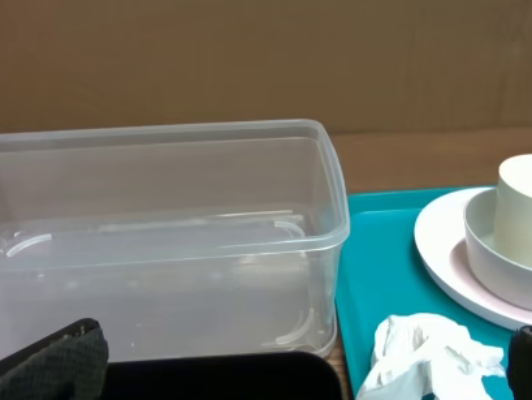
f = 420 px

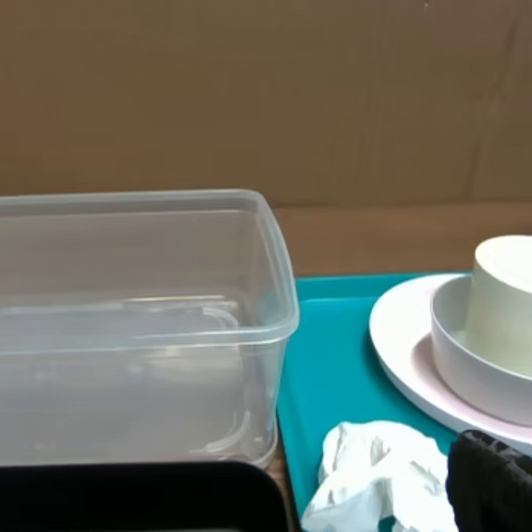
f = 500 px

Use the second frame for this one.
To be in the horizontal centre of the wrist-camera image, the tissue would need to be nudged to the left.
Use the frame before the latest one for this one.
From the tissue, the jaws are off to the left as seen in the photo.
